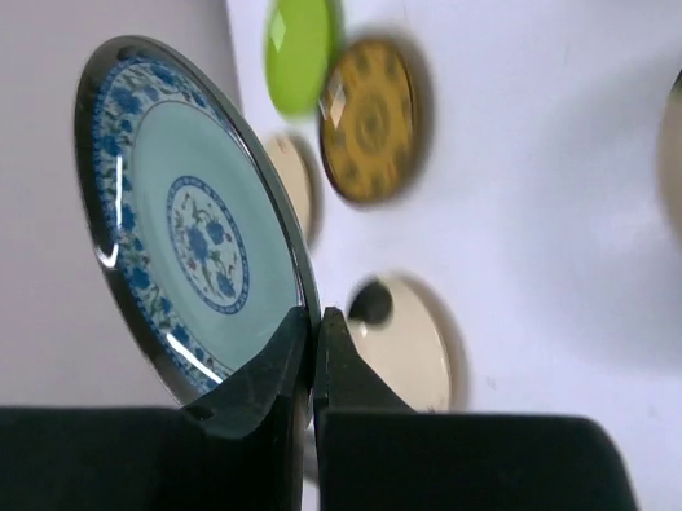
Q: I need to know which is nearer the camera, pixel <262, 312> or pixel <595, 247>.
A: The nearer one is pixel <262, 312>.
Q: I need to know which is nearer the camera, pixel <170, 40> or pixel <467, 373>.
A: The nearer one is pixel <467, 373>.
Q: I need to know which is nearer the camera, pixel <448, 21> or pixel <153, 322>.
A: The nearer one is pixel <153, 322>.
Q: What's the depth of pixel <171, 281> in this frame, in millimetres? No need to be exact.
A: Roughly 220 mm from the viewpoint.
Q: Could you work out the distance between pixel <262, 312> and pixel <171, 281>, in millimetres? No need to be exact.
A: The distance is about 63 mm.
